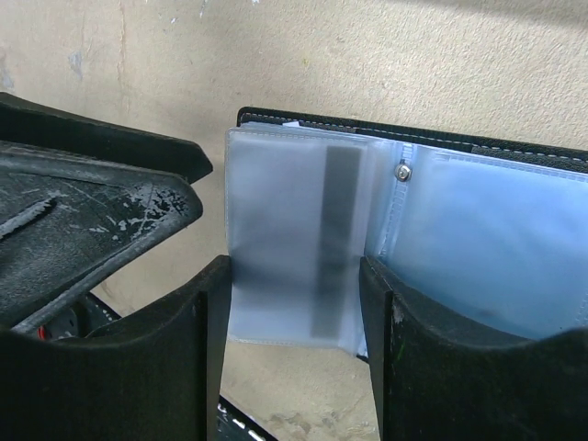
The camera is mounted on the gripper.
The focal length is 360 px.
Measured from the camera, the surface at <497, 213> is 11 cm away.
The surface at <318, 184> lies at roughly 13 cm from the camera.
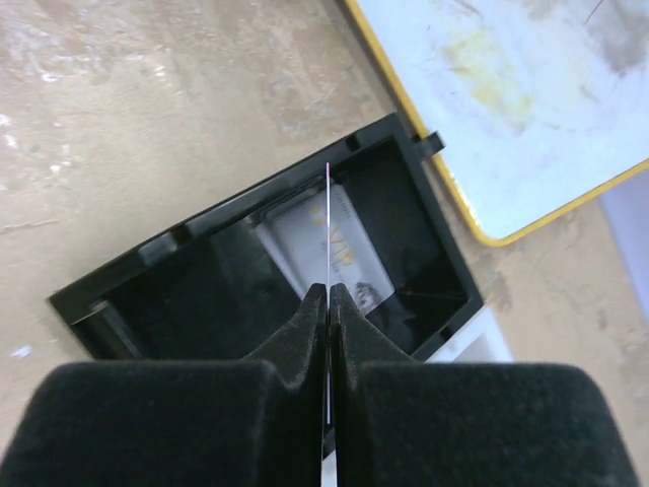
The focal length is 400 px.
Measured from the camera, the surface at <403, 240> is 24 cm away.
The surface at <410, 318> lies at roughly 24 cm from the camera.
